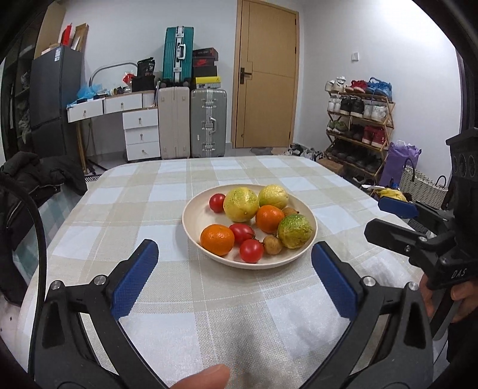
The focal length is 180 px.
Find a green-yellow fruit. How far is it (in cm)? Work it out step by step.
Location: (241, 203)
Endpoints: (235, 188), (246, 221)
Span in pixels = √((246 - 235)² + (221 - 188)²) = 35 px
Real span ≈ 6.3 cm
Depth = focal length · real span / span in pixels = 180 · 6.3 / 35 = 32.4 cm
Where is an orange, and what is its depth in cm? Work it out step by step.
Location: (216, 237)
Endpoints: (203, 230), (232, 247)
Span in pixels = √((232 - 203)² + (247 - 230)²) = 34 px
Real span ≈ 4.9 cm
Depth = focal length · real span / span in pixels = 180 · 4.9 / 34 = 25.9 cm
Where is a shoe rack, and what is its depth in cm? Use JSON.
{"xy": [349, 122], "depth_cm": 180.5}
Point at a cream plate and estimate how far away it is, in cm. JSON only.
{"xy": [198, 215], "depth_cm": 35.6}
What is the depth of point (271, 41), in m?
2.31
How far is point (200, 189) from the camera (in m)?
0.48
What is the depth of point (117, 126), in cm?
216.8
